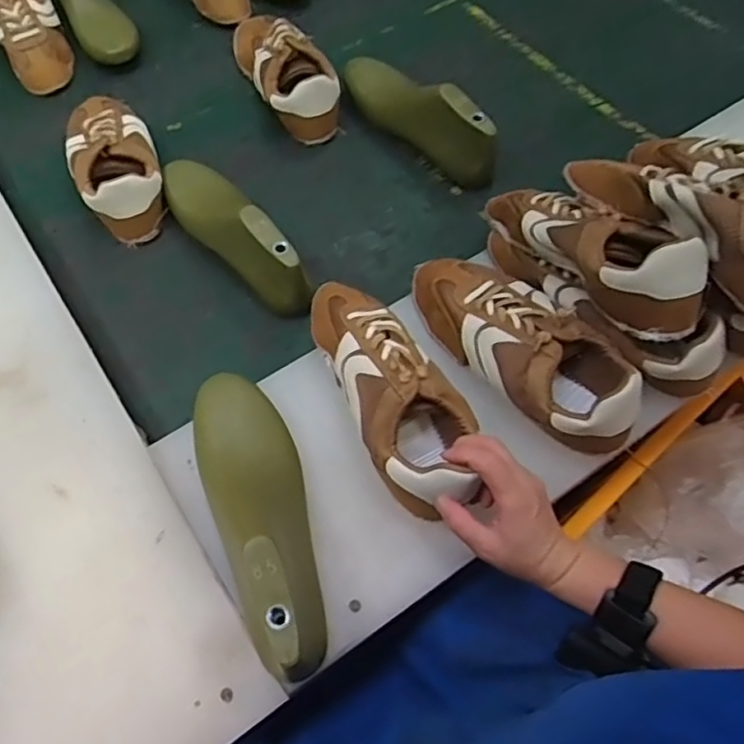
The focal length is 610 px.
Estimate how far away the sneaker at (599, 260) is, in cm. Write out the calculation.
Edge pixels: (484, 212), (708, 286)
Physical span across the line of sight ≈ 21.9 cm
Apparent span = √((708 - 484)² + (286 - 212)²) = 236 px
Depth = focal length · physical span / apparent span = 610 · 21.9 / 236 = 56.6 cm
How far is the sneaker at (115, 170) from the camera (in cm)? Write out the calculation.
Edge pixels: (90, 96), (142, 244)
Physical span across the line of sight ≈ 19.1 cm
Apparent span = √((142 - 90)² + (244 - 96)²) = 157 px
Depth = focal length · physical span / apparent span = 610 · 19.1 / 157 = 74.2 cm
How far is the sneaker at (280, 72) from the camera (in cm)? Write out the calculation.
Edge pixels: (244, 20), (335, 133)
Physical span across the line of sight ≈ 19.7 cm
Apparent span = √((335 - 244)² + (133 - 20)²) = 145 px
Depth = focal length · physical span / apparent span = 610 · 19.7 / 145 = 82.9 cm
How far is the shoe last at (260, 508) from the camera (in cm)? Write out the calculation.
Edge pixels: (221, 372), (305, 679)
Physical span across the line of sight ≈ 25.3 cm
Apparent span = √((305 - 221)² + (679 - 372)²) = 318 px
Depth = focal length · physical span / apparent span = 610 · 25.3 / 318 = 48.5 cm
